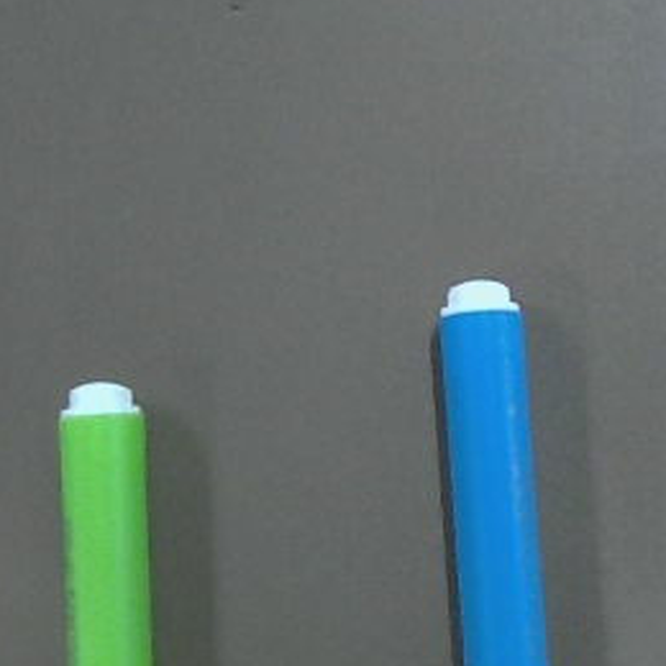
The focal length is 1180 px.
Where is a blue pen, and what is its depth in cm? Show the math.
Position in the image: (493, 557)
Edges: (455, 616), (547, 609)
Span in the image = √((547 - 455)² + (616 - 609)²) = 92 px
Physical span ≈ 1.6 cm
Distance = focal length · physical span / span in the image = 1180 · 1.6 / 92 = 20.5 cm
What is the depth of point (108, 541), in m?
0.21
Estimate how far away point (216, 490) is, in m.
0.22
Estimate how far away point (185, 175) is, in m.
0.23
